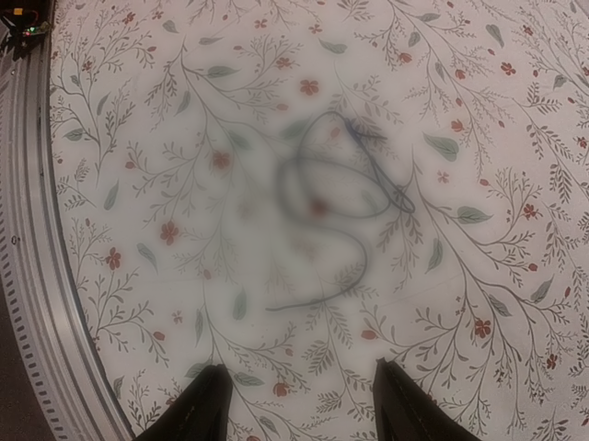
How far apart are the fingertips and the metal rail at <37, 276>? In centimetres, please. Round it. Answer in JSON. {"estimate_cm": 32}
